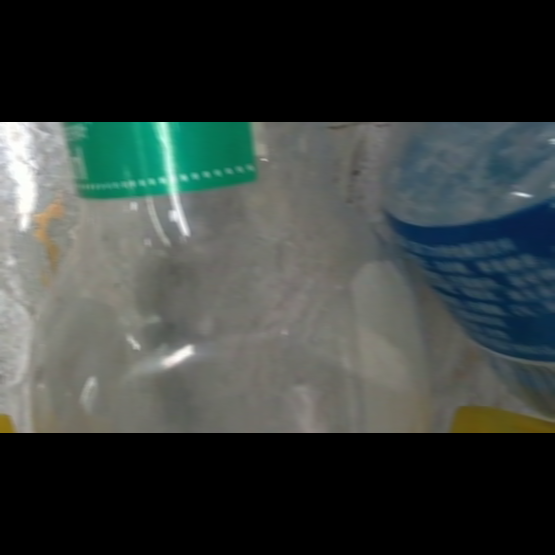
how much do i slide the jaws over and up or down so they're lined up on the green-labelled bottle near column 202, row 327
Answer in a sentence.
It needs 7 mm to the left and 5 mm up.
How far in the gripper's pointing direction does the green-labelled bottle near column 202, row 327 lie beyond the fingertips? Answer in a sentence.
That'd be 30 mm.
